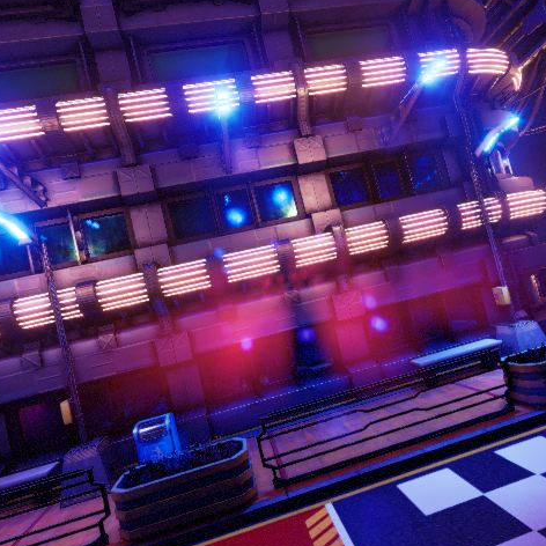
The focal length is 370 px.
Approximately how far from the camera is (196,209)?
11270 mm

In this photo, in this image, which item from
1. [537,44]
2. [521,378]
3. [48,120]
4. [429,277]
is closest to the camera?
[521,378]

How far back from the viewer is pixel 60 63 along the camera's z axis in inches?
444

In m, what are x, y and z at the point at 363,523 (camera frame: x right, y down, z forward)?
(1.30, 3.57, 5.11)

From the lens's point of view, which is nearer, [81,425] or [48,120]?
[81,425]

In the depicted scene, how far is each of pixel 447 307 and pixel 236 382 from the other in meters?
7.12

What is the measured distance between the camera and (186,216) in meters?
11.2

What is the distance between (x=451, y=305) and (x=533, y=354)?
448 centimetres

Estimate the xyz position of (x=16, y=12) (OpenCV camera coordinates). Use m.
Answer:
(-6.79, -6.92, 10.36)

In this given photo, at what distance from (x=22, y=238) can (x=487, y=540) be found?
987cm

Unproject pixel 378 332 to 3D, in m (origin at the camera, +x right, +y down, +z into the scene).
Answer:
(3.34, 1.89, 11.44)

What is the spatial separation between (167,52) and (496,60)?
404 inches

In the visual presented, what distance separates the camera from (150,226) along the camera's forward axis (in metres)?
10.8

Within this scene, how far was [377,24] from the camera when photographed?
12592 mm

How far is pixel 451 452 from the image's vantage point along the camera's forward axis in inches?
249

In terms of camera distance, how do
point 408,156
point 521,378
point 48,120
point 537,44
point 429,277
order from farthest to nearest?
point 537,44, point 408,156, point 429,277, point 48,120, point 521,378

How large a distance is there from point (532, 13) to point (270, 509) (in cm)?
1997

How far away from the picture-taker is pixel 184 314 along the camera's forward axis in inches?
406

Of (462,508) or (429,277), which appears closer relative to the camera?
(462,508)

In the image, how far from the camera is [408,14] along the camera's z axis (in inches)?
492

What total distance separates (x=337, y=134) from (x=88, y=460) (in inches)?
422

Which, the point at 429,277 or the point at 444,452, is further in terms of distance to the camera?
the point at 429,277

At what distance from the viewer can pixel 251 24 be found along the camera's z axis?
11.6 m
